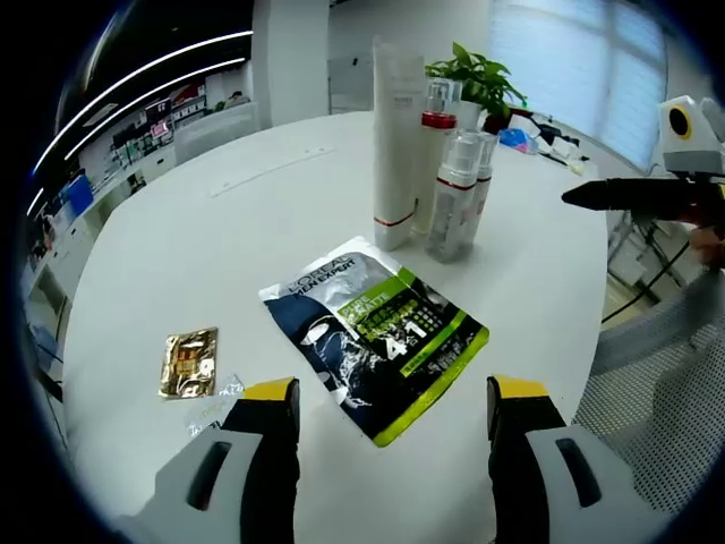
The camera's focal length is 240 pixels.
Give me the depth of pixel (401, 178). Spell it out.
Nineteen centimetres
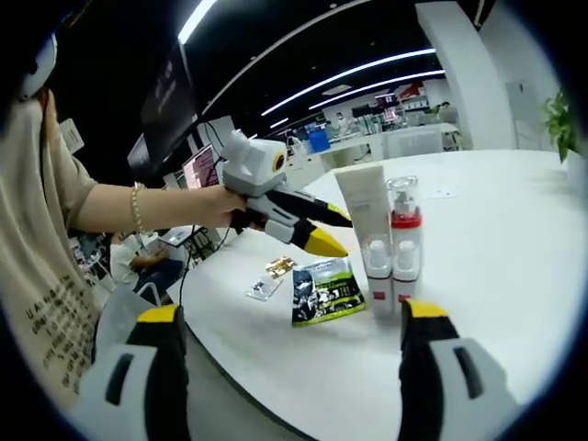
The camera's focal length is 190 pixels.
Give me the depth of pixel (221, 226). Spell it out.
Twenty-six centimetres
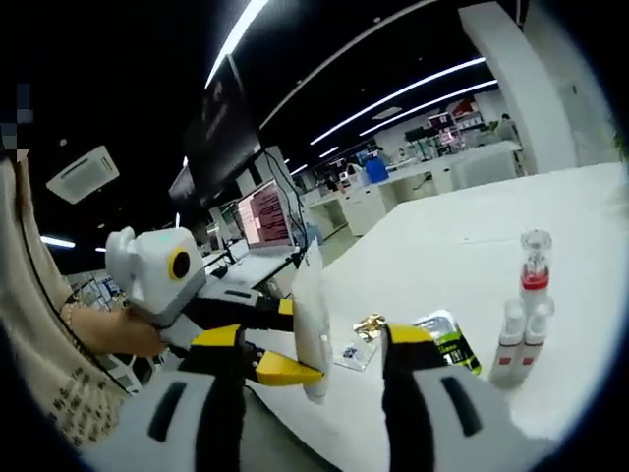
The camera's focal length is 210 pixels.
Give me the depth of pixel (328, 60). Spell it out.
Two hundred five centimetres
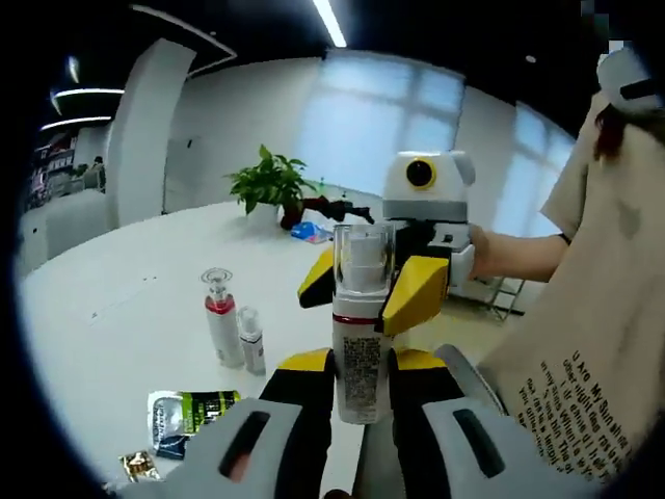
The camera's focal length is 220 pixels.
Give me the depth of pixel (289, 229). Spell it out.
One hundred two centimetres
